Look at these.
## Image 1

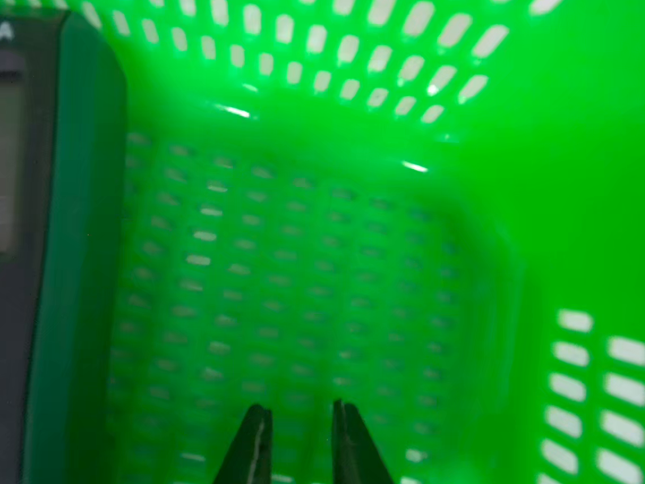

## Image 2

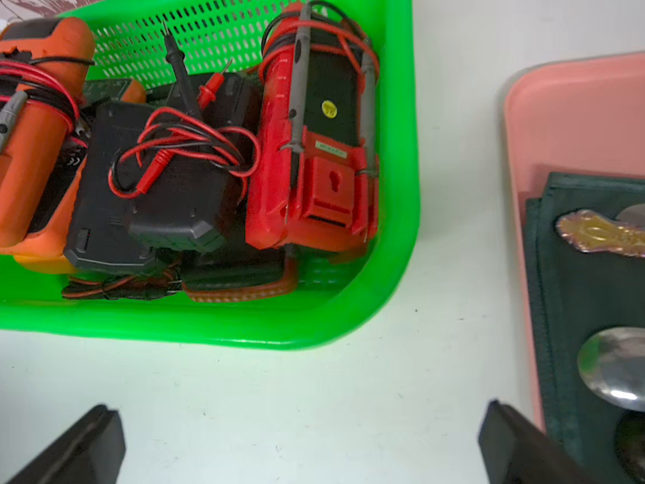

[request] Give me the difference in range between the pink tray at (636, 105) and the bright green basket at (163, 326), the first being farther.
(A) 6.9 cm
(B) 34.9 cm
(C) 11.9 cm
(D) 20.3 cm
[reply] A
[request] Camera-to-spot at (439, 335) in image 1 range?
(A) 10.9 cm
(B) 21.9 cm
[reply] A
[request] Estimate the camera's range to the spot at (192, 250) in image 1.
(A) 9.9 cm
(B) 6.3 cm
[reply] A
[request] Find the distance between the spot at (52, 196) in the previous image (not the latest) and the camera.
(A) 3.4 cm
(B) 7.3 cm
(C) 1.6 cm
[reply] B
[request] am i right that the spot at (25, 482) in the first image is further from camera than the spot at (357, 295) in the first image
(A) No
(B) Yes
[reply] A
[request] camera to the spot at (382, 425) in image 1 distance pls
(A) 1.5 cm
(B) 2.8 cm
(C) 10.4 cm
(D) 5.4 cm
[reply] C
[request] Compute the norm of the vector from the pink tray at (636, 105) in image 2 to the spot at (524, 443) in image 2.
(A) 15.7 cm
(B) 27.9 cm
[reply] B
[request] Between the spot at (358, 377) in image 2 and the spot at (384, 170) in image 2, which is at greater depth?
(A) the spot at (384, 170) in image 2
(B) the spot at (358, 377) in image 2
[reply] B
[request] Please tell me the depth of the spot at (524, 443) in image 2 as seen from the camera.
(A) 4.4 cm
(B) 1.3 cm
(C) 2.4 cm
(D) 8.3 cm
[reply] D
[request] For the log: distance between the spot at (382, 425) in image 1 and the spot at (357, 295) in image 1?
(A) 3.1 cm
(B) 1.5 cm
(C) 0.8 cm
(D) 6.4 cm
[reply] A
